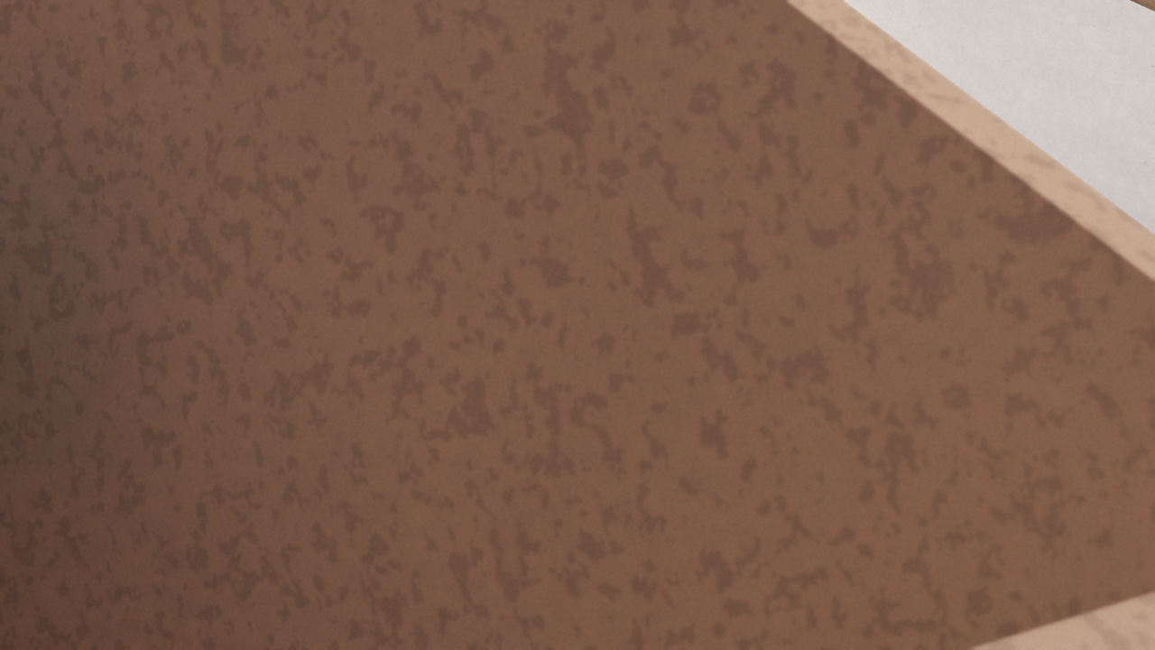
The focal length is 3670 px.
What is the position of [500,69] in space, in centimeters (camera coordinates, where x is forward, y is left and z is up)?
(42.7, 0.9, 3.0)

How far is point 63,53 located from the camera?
48.3cm

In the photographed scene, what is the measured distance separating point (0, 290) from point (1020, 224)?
174mm

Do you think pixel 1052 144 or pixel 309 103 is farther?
pixel 1052 144

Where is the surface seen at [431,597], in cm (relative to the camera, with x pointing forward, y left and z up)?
(44.7, 1.8, -3.3)

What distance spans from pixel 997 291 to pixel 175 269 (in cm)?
13.2

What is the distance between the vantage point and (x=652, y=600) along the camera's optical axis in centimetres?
42.1

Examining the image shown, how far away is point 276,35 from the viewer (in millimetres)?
453

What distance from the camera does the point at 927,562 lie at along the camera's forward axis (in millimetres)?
392

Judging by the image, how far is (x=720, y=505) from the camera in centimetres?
41.2

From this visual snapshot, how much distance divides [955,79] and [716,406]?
0.443 m

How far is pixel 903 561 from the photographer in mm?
394

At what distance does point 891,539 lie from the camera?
0.395 metres

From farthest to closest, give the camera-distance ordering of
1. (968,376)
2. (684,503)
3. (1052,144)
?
1. (1052,144)
2. (684,503)
3. (968,376)

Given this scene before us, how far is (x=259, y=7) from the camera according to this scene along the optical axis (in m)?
0.455

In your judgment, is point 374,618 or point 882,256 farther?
point 374,618

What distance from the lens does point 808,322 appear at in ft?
1.310

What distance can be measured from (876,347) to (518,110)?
0.190ft

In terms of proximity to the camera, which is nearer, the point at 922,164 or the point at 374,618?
the point at 922,164

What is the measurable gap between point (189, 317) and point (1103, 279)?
144 mm

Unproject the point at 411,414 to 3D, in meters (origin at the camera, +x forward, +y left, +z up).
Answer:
(0.445, 0.020, -0.011)

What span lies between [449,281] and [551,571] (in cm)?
3.7

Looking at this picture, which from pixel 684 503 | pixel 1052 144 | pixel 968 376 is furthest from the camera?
pixel 1052 144
